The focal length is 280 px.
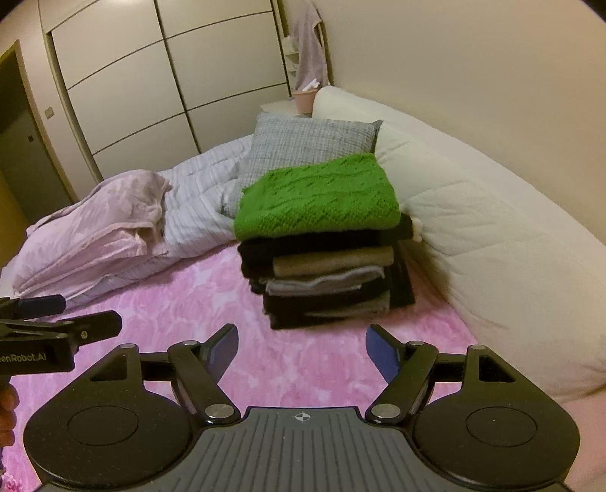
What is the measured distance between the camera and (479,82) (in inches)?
17.59

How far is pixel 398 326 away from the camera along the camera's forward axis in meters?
0.551

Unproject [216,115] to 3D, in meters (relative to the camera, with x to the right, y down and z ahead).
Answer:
(-0.613, -1.111, 1.869)

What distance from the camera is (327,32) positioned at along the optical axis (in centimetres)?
107.1

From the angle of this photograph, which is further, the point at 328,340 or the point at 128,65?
the point at 128,65

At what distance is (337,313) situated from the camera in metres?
0.569

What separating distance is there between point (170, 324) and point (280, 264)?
1.310ft

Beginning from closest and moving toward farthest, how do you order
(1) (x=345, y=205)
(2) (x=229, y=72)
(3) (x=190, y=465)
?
1. (3) (x=190, y=465)
2. (1) (x=345, y=205)
3. (2) (x=229, y=72)

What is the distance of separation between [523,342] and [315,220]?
1.340ft

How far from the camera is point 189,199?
1003 millimetres

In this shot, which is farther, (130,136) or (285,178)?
(130,136)

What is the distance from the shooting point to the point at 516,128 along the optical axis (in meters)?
0.406

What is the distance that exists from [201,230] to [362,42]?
935 mm

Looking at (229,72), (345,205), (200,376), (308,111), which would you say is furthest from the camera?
(229,72)

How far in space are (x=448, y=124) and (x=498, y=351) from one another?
57.7 centimetres

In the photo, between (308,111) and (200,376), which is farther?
(308,111)

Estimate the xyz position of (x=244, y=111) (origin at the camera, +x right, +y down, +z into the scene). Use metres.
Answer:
(-0.409, -1.152, 1.909)

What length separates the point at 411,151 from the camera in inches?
24.75

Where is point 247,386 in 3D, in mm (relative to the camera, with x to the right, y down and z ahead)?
(-102, 246, 530)

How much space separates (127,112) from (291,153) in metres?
1.730

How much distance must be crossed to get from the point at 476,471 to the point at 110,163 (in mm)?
2491

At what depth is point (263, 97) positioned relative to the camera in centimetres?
187.2

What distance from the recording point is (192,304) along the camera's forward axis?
2.399 ft
